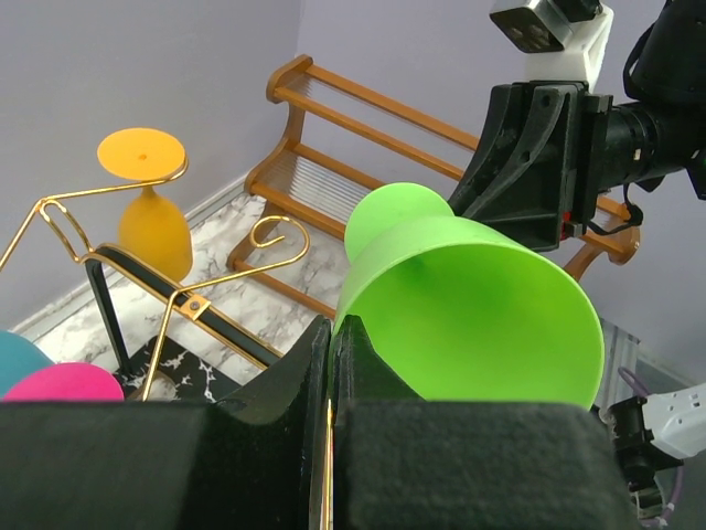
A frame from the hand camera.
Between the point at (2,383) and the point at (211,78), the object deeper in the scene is the point at (211,78).
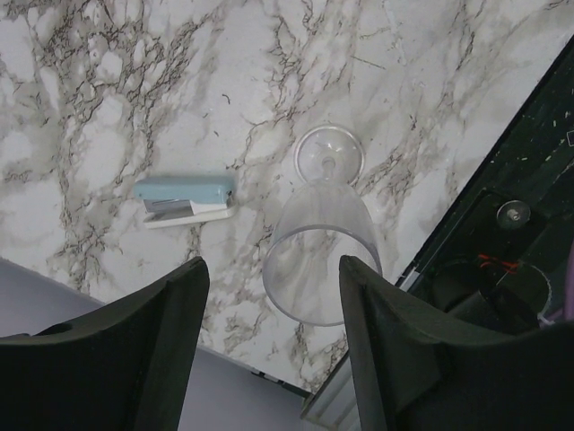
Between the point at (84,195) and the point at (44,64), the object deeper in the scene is the point at (84,195).
